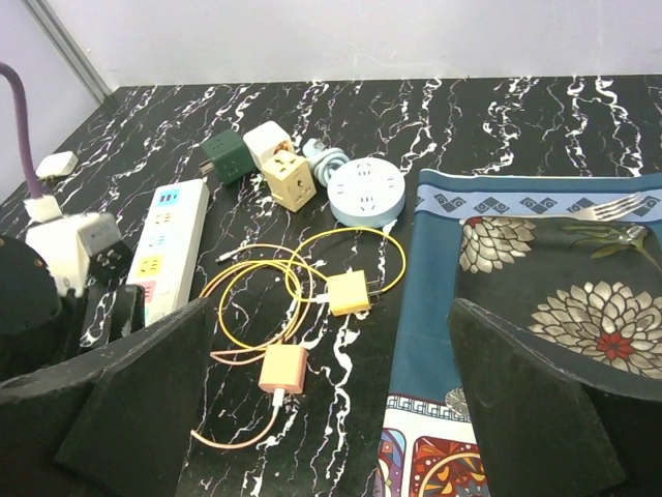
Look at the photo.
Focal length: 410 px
Taking image rows numbered from the top, is the row of the yellow charger at 349,293 minus the row of the round white socket at 364,189 negative or positive? Format: JSON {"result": "positive"}
If someone blew on the blue flowered placemat at 497,228 from the side facing away from the middle of the photo, which way would it drift in the image, left or right? Format: JSON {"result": "left"}
If this photo were rotated 180 degrees, which side would the blue flowered placemat at 497,228 be on, left or right? Format: JSON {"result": "left"}
